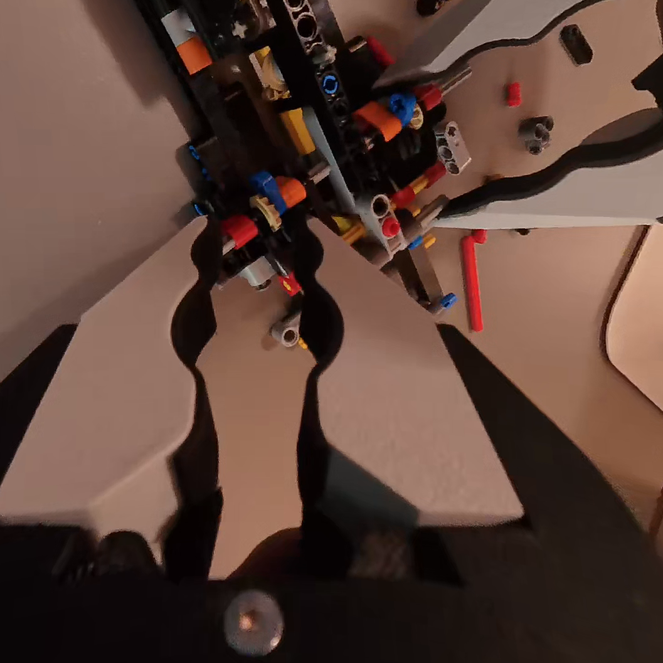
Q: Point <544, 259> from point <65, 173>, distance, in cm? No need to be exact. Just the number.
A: 24
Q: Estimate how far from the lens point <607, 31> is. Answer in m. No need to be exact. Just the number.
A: 0.27
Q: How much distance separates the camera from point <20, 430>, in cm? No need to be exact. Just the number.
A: 7
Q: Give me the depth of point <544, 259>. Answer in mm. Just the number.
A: 282
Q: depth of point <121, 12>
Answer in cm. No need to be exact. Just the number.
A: 13
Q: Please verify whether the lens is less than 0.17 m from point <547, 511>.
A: Yes.
